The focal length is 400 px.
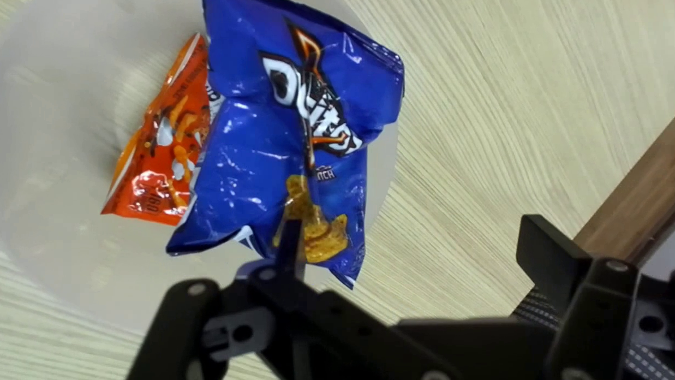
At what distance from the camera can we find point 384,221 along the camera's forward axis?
385 mm

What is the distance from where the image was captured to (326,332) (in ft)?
0.278

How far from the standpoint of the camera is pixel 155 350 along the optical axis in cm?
8.4

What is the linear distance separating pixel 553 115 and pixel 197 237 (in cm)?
40.5

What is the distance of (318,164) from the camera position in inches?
7.84

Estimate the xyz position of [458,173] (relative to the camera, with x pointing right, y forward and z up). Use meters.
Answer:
(0.123, 0.404, 0.017)

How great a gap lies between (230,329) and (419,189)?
0.308 meters

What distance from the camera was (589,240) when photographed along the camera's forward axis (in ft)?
6.979

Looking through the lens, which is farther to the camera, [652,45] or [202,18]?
[652,45]

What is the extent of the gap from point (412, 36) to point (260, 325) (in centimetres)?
27.8

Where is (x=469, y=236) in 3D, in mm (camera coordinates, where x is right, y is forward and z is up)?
(150, 452, -52)

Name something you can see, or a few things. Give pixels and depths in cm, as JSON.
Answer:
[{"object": "small orange bag", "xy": [159, 165], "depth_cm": 23.0}, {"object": "blue chip bag", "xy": [246, 159], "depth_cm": 18.9}]

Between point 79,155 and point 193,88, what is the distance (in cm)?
8.9

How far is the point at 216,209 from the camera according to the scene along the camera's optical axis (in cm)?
18.7

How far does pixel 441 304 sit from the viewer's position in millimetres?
479

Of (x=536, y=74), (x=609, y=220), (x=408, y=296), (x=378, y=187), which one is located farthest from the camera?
(x=609, y=220)

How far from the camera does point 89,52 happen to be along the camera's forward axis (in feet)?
0.748

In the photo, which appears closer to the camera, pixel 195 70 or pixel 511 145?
pixel 195 70
